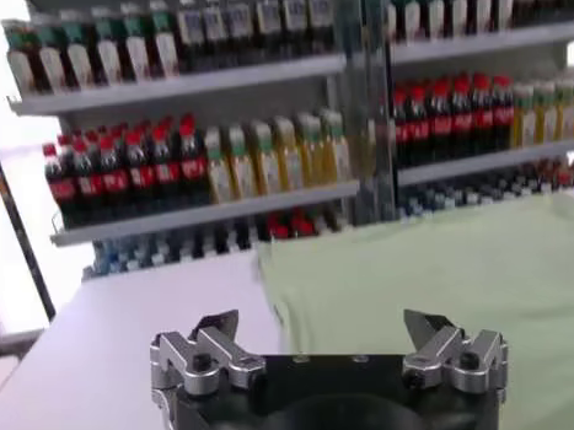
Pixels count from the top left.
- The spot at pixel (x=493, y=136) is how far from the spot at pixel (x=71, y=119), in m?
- roughly 1.03 m
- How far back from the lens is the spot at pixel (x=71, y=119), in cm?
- roughly 104 cm
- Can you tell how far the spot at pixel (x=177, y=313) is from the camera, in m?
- roughly 0.45 m
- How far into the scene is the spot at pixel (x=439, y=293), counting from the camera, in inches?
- roughly 16 in
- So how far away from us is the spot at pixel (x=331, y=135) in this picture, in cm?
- roughly 90 cm
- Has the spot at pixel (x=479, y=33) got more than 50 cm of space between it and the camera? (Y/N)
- Y
